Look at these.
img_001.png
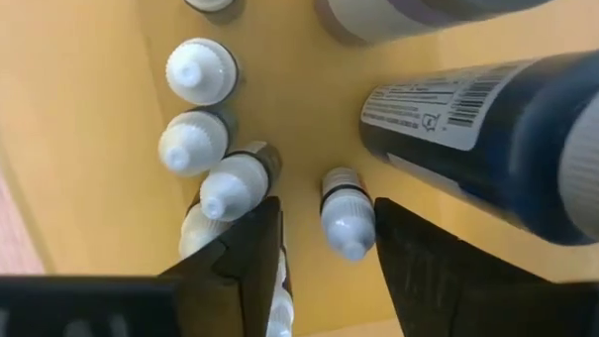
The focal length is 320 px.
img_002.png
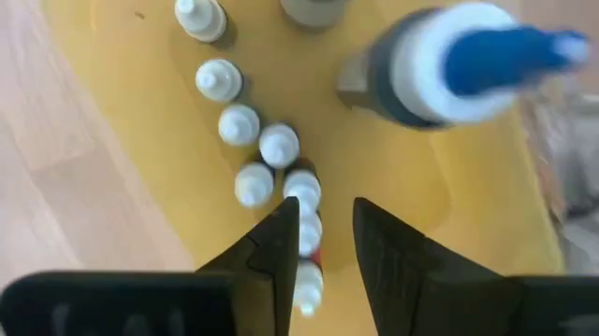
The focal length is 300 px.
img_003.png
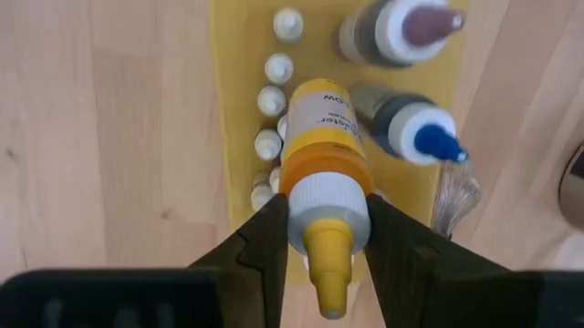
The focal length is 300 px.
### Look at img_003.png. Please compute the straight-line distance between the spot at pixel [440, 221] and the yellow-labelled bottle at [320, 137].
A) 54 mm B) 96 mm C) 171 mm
C)

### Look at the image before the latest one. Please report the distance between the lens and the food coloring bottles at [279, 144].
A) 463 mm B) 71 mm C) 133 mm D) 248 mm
C)

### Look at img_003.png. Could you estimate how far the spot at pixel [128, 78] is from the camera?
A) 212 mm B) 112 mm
A)

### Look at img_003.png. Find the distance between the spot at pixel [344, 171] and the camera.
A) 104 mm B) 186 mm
A)

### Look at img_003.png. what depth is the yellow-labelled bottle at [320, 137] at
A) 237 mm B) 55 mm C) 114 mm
C)

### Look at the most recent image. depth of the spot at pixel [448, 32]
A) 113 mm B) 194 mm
A)

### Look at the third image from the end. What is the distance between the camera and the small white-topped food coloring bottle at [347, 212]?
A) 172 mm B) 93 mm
B)

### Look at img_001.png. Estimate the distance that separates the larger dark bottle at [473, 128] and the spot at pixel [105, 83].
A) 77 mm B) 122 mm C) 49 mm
B)

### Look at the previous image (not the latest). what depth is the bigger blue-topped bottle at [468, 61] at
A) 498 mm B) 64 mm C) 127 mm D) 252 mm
B)

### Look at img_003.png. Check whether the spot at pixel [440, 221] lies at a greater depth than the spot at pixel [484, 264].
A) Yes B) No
A)

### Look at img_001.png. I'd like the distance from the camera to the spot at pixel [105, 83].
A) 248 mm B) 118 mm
B)

